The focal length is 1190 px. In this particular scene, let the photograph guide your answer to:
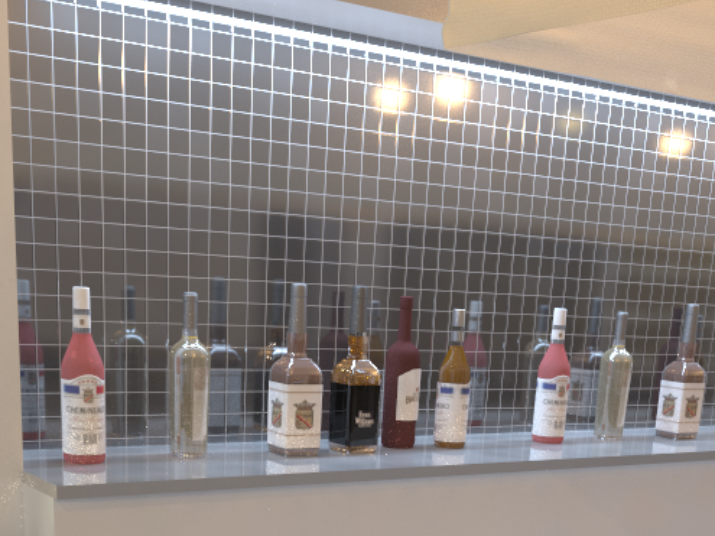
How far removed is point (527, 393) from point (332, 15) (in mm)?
583

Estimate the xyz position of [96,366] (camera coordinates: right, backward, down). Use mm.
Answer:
(-268, -1256, 101)

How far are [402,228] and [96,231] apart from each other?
16.2 inches

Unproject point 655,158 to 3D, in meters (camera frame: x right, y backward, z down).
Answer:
(0.43, -1.86, -0.15)

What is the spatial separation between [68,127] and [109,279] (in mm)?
155

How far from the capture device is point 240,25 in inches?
57.9

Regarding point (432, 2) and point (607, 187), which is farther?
point (607, 187)

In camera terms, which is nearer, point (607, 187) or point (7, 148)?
point (7, 148)

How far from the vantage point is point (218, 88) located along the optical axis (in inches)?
57.3

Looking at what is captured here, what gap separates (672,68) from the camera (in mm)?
836

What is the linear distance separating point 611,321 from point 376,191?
1.52 feet

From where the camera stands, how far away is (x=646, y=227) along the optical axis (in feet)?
6.09

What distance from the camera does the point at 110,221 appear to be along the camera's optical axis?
1.38 meters

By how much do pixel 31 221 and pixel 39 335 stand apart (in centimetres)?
12

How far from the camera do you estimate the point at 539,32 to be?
77cm

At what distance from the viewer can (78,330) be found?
49.6 inches

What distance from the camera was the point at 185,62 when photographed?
143 centimetres

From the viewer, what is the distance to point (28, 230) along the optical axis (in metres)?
1.33

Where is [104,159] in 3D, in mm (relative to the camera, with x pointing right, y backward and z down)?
(-269, -1378, -104)

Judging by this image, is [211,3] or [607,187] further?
[607,187]

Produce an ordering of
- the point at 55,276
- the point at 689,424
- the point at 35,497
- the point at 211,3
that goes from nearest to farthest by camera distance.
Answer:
the point at 35,497, the point at 55,276, the point at 211,3, the point at 689,424

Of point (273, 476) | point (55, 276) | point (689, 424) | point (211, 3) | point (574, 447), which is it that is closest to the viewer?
point (273, 476)

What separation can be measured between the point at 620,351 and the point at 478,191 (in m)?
0.30
